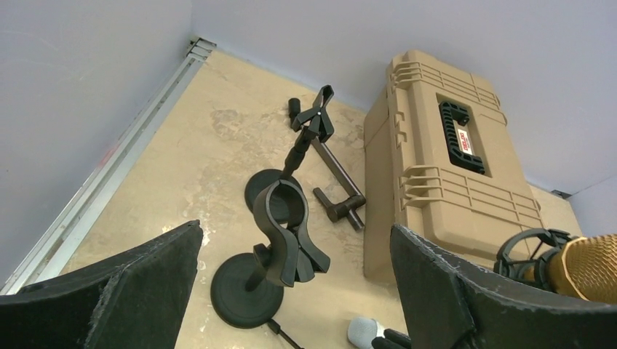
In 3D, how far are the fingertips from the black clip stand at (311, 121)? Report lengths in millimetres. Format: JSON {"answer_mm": 264}
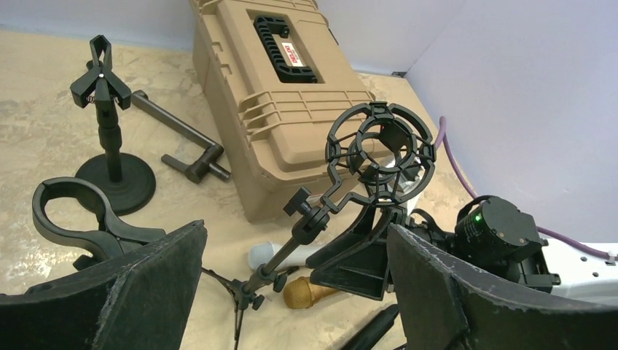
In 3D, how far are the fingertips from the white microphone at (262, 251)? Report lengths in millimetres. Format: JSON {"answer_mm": 355}
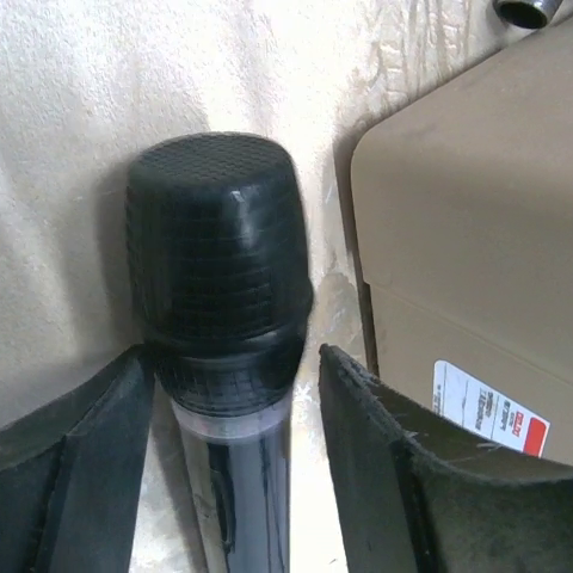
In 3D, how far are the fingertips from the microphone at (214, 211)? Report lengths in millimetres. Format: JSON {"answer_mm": 59}
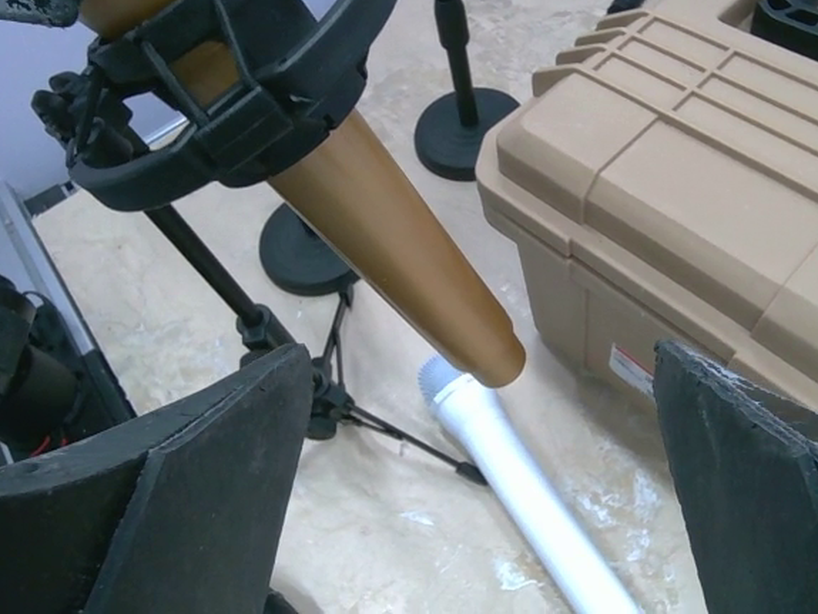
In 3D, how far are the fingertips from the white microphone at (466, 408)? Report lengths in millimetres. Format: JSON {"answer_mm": 260}
